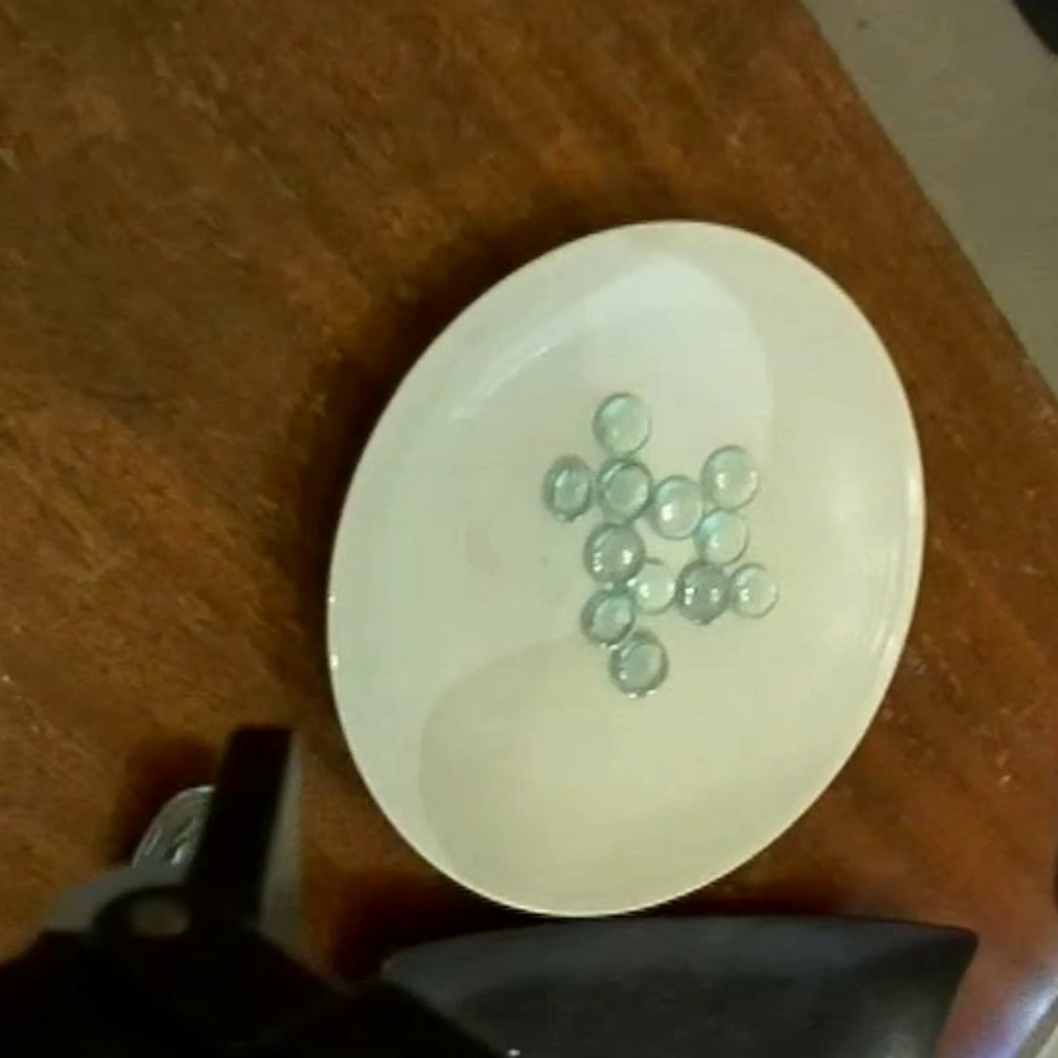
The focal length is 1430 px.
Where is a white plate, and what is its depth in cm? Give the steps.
Location: (581, 793)
Endpoints: (482, 892), (771, 242)
Size in pixels = sqrt((771 - 482)**2 + (892 - 242)**2) = 711 px
True size ~ 21.6 cm
Depth = focal length * true size / size in pixels = 1430 * 21.6 / 711 = 43.4 cm
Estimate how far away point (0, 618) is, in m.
0.385
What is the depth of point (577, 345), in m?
0.427
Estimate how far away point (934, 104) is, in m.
1.432
